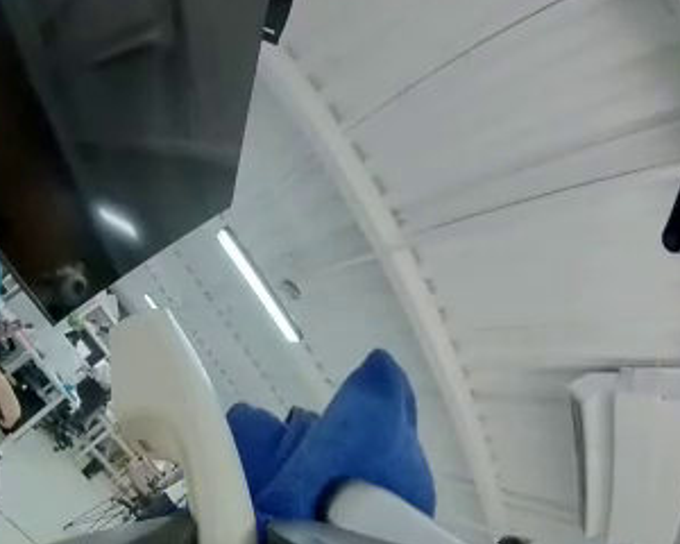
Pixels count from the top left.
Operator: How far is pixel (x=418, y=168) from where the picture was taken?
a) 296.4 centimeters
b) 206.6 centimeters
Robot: b
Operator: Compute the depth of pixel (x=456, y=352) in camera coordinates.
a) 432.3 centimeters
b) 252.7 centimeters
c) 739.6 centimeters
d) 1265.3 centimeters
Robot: b
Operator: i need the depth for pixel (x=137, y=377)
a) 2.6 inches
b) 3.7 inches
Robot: b
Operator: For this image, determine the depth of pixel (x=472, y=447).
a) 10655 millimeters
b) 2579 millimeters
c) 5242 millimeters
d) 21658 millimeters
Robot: b
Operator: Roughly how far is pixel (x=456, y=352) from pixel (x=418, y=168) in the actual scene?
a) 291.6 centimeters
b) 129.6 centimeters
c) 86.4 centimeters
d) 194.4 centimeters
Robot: b
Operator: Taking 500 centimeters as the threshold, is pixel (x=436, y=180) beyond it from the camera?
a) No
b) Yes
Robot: a
